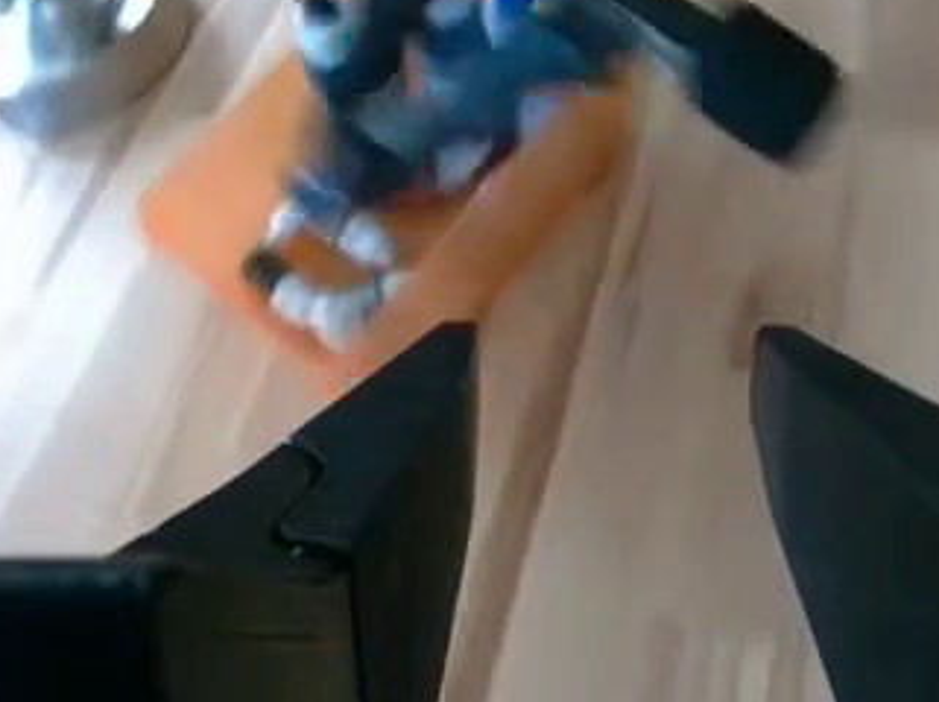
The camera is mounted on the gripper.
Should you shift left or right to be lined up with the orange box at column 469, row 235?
left
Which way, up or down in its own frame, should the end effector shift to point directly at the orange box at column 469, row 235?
down
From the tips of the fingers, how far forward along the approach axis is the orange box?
27.1 centimeters
